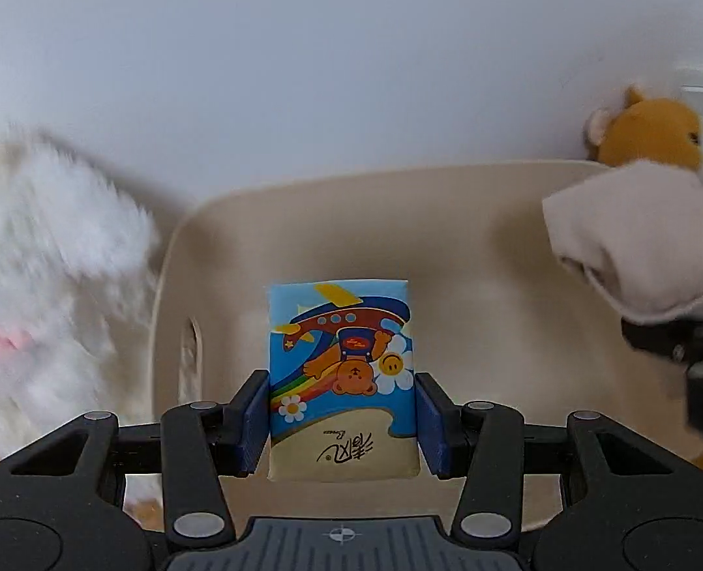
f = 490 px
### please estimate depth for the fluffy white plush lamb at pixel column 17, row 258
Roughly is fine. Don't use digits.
Nineteen centimetres

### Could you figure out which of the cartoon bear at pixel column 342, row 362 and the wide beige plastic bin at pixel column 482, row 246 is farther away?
The wide beige plastic bin

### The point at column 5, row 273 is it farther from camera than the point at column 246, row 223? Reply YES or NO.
NO

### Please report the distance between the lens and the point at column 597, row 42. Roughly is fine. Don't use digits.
Twenty-four centimetres

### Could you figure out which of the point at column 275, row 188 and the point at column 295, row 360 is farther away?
The point at column 275, row 188

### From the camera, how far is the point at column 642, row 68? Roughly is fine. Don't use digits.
Twenty-six centimetres

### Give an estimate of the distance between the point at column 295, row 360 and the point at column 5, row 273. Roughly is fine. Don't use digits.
Sixteen centimetres

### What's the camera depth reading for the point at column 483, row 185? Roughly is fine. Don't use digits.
Twenty-seven centimetres

